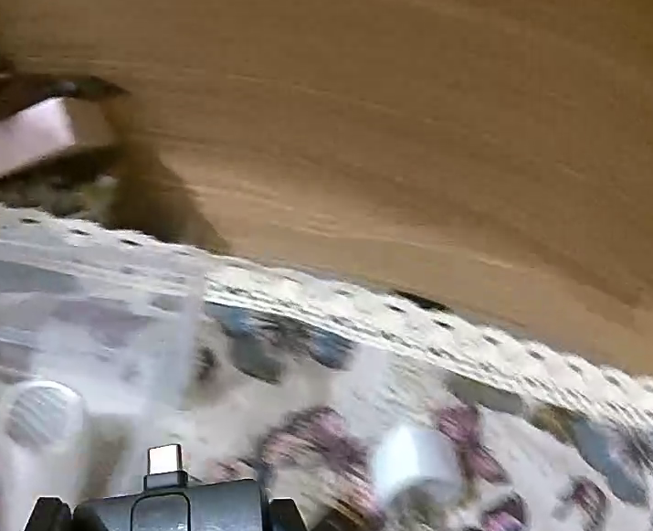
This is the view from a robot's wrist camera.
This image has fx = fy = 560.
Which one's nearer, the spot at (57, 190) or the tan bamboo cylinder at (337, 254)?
I can't answer that: there isn't a tan bamboo cylinder in the photo.

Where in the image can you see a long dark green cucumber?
This image doesn't seem to have a long dark green cucumber in it.

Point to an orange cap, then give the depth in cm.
I don't see an orange cap.

